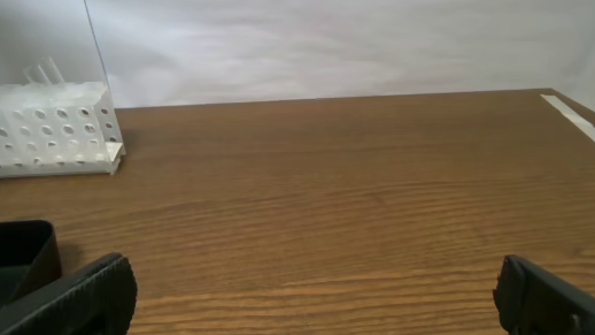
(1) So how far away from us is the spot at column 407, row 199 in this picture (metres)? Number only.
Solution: 0.411
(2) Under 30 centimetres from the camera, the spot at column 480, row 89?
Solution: No
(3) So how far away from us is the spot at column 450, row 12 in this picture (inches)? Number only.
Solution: 23.2
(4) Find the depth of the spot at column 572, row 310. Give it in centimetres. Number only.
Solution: 6.9
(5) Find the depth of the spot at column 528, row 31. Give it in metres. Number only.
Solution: 0.621
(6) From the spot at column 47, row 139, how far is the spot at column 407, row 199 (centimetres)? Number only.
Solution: 40.6
